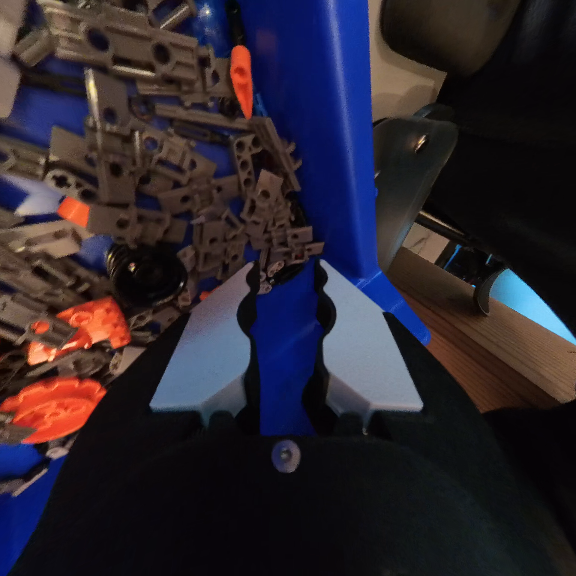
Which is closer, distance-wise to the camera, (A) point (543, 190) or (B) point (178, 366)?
(B) point (178, 366)

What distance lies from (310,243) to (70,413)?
163 millimetres

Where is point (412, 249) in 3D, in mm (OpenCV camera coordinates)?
(1042, -321, 2026)

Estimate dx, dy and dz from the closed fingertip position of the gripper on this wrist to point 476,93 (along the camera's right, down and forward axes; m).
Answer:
(0.128, -0.117, 0.013)

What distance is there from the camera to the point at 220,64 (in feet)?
0.293

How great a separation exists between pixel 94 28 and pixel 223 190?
0.196 ft

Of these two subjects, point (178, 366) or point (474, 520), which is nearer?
point (474, 520)

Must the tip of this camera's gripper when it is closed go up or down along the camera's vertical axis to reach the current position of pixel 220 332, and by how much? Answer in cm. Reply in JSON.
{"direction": "down", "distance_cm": 3.1}

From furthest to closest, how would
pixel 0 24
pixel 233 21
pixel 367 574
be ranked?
pixel 233 21 → pixel 0 24 → pixel 367 574

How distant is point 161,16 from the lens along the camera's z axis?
77 mm

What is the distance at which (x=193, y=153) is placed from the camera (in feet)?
0.333

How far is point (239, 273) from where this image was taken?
11.8cm

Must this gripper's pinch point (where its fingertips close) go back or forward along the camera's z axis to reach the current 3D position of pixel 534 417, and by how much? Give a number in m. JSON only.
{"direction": "forward", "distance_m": 0.080}

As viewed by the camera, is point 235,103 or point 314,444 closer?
point 314,444

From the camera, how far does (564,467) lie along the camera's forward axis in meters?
0.195

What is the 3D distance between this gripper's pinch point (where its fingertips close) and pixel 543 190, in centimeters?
17.0

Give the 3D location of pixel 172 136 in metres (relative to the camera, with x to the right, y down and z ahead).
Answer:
(-0.045, -0.059, 0.095)

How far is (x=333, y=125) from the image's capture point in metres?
0.087

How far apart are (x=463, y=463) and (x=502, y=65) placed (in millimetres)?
226

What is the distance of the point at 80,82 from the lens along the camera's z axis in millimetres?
74

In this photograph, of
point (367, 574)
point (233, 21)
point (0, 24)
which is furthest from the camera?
point (233, 21)

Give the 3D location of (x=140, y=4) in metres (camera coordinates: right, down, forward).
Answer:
(-0.044, -0.084, 0.071)

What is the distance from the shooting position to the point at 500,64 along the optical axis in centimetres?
15.2

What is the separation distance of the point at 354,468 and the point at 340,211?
0.351ft

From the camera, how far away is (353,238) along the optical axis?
13.2 cm

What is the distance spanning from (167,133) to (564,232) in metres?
0.233
